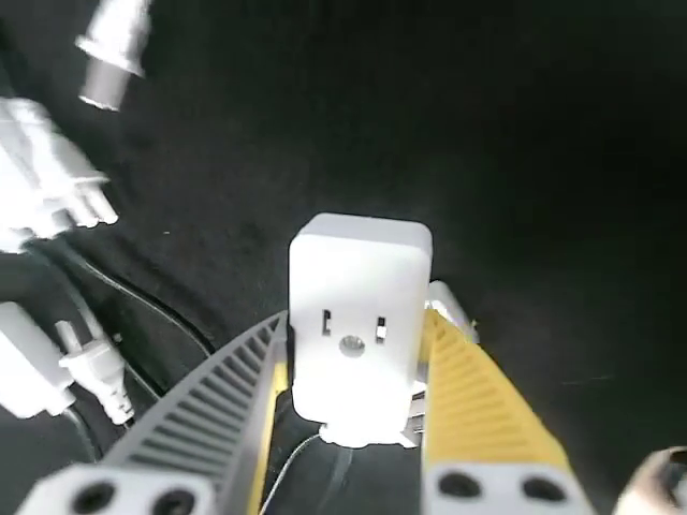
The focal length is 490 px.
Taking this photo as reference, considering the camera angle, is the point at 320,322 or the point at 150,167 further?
the point at 150,167

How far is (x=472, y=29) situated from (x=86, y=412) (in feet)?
0.784

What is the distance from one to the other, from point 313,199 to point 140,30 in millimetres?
86

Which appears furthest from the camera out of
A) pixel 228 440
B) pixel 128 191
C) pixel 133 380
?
pixel 133 380

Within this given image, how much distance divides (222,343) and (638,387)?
0.162 metres

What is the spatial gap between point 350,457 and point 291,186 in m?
0.121

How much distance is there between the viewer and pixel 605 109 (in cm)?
15.5

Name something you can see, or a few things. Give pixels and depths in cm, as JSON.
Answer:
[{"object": "white outlet socket", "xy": [359, 311], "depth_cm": 11.8}]

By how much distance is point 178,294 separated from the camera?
210 mm

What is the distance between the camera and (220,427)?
8.8 cm

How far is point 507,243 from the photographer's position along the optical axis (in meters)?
0.173

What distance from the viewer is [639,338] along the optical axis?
17.2cm

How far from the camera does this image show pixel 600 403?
0.181 m

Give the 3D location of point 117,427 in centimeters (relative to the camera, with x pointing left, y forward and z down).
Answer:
(10.4, 23.9, 8.6)

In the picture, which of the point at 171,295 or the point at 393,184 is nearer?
the point at 393,184

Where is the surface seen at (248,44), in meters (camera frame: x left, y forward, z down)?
(0.029, 0.173, -0.073)

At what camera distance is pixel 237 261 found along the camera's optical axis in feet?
0.653

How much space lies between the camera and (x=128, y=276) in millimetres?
213
